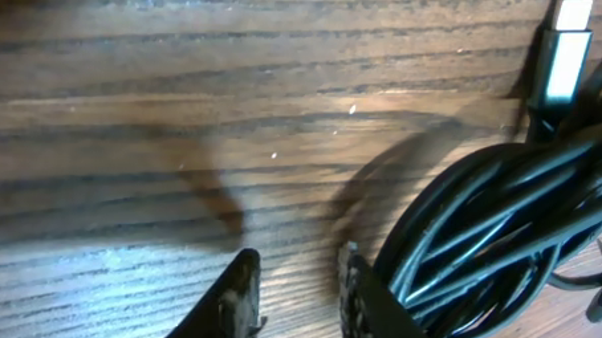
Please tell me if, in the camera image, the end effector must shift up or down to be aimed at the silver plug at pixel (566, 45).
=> up
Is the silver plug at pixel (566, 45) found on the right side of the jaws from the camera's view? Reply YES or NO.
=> YES
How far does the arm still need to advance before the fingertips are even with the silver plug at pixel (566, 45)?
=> 35 millimeters
